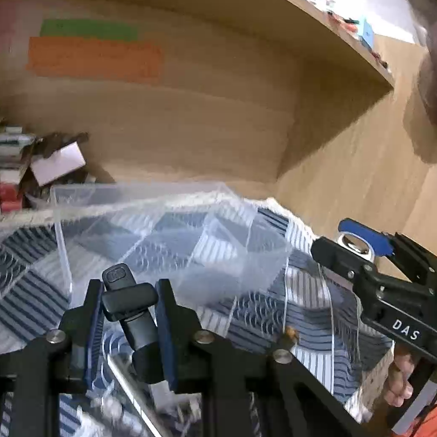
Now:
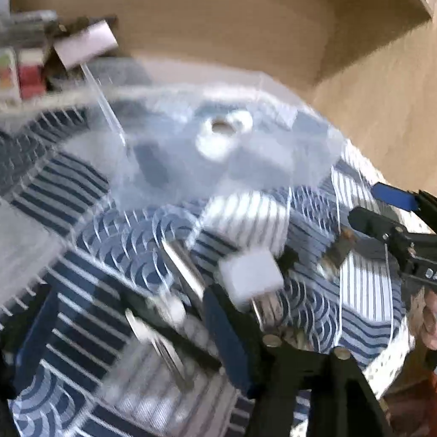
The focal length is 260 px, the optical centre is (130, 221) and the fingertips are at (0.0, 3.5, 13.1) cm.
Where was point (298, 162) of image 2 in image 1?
[249, 266]
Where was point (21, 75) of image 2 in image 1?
[1, 191]
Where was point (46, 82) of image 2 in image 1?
[23, 197]
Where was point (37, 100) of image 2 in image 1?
[14, 215]
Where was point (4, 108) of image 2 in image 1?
out of view
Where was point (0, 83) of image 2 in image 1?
out of view
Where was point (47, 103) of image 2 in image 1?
[23, 218]
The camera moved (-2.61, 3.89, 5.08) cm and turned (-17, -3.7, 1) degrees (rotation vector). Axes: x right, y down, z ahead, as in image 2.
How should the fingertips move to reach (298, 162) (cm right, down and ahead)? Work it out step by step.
In image 1: (249, 266)
Lens distortion: too large to triangulate
Depth by eye ≈ 20.8 cm
Right of the camera ≈ 16.3 cm
Down from the camera ≈ -5.8 cm
From the fingertips = (right, down, depth) - fingertips = (16.3, -5.8, 20.8) - (0.0, 3.5, 13.1) = (16.3, -9.3, 7.7) cm
Between the fingers? no
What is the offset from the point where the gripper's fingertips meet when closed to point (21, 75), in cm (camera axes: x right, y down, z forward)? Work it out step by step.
In image 1: (1, 191)
Lens distortion: too large to triangulate
Depth by eye ≈ 23.8 cm
Right of the camera ≈ -12.1 cm
Down from the camera ≈ -16.4 cm
From the fingertips = (right, down, depth) - fingertips = (-12.1, -16.4, 23.8) - (0.0, 3.5, 13.1) = (-12.1, -19.9, 10.7) cm
Between the fingers? no
